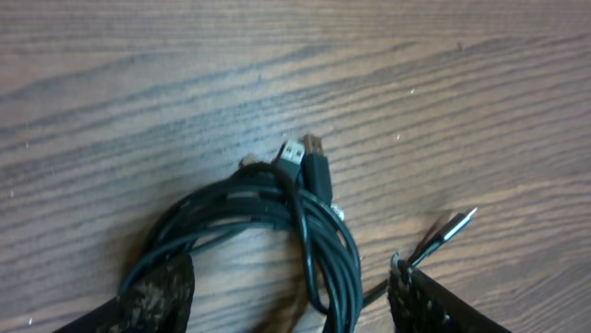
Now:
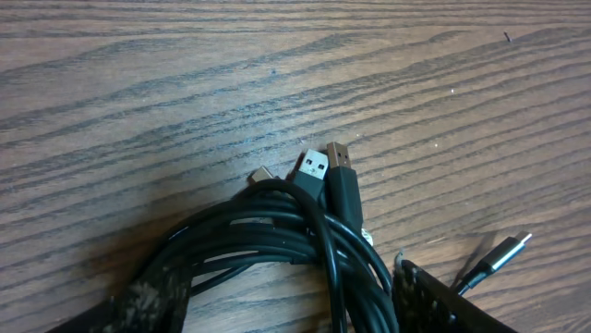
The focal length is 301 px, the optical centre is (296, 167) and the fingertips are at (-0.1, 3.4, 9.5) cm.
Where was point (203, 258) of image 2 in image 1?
[204, 225]
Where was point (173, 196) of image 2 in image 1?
[178, 178]
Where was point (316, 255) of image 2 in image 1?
[292, 220]
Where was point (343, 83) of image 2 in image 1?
[318, 86]
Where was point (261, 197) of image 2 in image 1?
[249, 177]
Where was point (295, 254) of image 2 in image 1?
[277, 221]
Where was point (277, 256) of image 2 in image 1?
[262, 223]
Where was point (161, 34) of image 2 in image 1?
[167, 48]
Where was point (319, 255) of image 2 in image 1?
[294, 221]
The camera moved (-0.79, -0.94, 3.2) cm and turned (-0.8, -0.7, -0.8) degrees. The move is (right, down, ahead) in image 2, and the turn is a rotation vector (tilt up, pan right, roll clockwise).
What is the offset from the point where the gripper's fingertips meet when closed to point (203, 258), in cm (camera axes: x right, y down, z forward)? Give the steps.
Same point in image 1: (204, 225)
Lens distortion: small
Without the rotation = (204, 225) rotated by (0.8, 0.7, 0.8) degrees = (207, 219)
Disparity in y = 219 - 258 = -39 px
Pixels from centre = 219 - 167 = 52 px
Depth = (focal length × move down - pixels from centre × move ahead) / disparity = (301 × (-0.94) - 52 × 3.2) / (-39) = (-282.94 - 166.4) / (-39) = -449.34 / (-39) = 11.5 cm
Right of the camera = (x - centre x) × depth / focal length = (203 - 296) × 11.5 / 301 = -3.6 cm
Down from the camera = (y - centre y) × depth / focal length = (258 - 167) × 11.5 / 301 = 3.5 cm
From the fingertips = (right, down, depth) - fingertips = (-3.6, 3.5, 11.5) - (-0.1, 3.4, 9.5) = (-3.5, 0.1, 2.0) cm
Between the fingers? no
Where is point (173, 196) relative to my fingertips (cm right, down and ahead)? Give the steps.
Same point in image 1: (178, 178)
Lens distortion: small
Without the rotation = (178, 178) rotated by (0.8, 0.7, 0.8) degrees = (182, 172)
Disparity in y = 172 - 196 = -24 px
Pixels from centre = 172 - 167 = 5 px
Depth = (focal length × move down - pixels from centre × move ahead) / disparity = (301 × (-0.94) - 5 × 3.2) / (-24) = (-282.94 - 16) / (-24) = -298.94 / (-24) = 12.5 cm
Right of the camera = (x - centre x) × depth / focal length = (173 - 296) × 12.5 / 301 = -5.1 cm
Down from the camera = (y - centre y) × depth / focal length = (196 - 167) × 12.5 / 301 = 1.2 cm
From the fingertips = (right, down, depth) - fingertips = (-5.1, 1.2, 12.5) - (-0.1, 3.4, 9.5) = (-5.0, -2.2, 3.0) cm
Between the fingers? no
